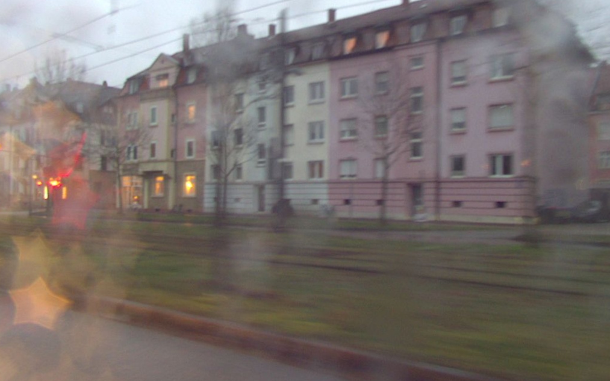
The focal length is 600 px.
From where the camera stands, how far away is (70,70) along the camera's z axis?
33365 millimetres

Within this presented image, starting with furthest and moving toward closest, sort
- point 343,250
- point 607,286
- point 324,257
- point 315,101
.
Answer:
point 315,101, point 343,250, point 324,257, point 607,286

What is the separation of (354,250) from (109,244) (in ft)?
22.1

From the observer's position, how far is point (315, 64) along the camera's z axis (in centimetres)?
4754

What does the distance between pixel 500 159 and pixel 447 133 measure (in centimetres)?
396

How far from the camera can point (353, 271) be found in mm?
10071

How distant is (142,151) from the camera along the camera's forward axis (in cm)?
6146

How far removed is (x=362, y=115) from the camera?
45.1m

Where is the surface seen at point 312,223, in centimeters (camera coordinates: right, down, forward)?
(54, 216, 4142)

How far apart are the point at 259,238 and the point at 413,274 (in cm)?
1029

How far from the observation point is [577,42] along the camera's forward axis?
15.1 metres

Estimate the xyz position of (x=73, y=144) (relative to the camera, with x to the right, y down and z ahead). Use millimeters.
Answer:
(-30440, -5944, 78148)

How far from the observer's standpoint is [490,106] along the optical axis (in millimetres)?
38807

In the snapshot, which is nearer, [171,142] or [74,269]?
[74,269]

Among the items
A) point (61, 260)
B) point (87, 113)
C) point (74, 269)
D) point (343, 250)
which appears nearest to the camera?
point (74, 269)

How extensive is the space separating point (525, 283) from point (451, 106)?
32598mm

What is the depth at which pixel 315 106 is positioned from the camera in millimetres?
47883

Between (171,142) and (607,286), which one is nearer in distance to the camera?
(607,286)

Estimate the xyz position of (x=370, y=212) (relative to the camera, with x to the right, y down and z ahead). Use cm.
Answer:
(477, 156, 4455)

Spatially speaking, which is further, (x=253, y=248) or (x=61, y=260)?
(x=253, y=248)

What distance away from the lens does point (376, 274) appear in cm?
1008

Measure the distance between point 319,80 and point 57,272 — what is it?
39477 millimetres

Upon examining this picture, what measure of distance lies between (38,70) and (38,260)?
24988 millimetres
